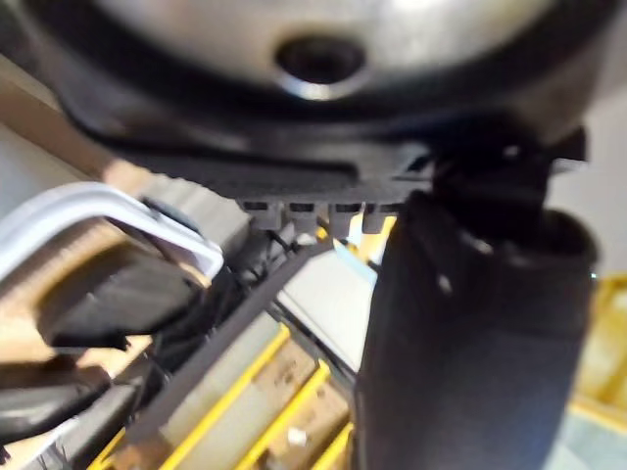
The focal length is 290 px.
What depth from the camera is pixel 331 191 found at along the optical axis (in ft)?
0.239

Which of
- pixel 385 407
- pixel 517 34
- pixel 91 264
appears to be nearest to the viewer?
pixel 517 34

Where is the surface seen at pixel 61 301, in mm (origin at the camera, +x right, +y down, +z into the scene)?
(-308, 57, 338)

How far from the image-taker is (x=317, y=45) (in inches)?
1.70

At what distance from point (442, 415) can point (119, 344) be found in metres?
0.541

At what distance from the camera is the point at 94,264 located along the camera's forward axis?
344 millimetres

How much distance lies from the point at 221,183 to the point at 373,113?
0.037 m

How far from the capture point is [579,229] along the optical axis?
51 millimetres

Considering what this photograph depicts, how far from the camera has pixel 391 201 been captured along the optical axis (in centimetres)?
8.8

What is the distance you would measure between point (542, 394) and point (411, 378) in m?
0.021

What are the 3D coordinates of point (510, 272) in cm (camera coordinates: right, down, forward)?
(2.8, 0.3, 4.5)

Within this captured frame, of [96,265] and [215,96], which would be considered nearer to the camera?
[215,96]

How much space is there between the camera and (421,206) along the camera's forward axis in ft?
0.186

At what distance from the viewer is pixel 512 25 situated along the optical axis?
0.040 m

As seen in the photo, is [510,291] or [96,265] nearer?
[510,291]

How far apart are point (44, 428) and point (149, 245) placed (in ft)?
1.148

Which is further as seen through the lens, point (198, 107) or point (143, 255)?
point (143, 255)

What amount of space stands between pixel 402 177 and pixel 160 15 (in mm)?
47

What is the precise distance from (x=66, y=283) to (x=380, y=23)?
43.1 cm

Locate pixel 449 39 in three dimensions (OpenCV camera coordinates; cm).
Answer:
(1.7, -3.0, 4.2)

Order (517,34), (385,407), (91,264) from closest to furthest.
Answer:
(517,34) → (385,407) → (91,264)

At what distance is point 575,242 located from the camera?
49mm

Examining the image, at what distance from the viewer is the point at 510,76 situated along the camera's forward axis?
1.77 inches
